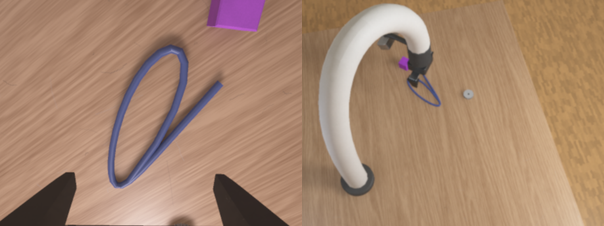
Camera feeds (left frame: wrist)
**Question:** Compute the up-down displacement of the block from the gripper's pointing axis in the gripper's frame. A rough figure will do. Reply in plain English.
**Answer:** That's 3 inches up, gripper frame.

**Question:** How far ahead, along the approach direction, is the block from the gripper fingers? A rough figure will do. Reply in plain English.
**Answer:** Close to 3 inches.

**Question:** Tell me whether the block sits left of the fingers. Answer yes or no.
**Answer:** no

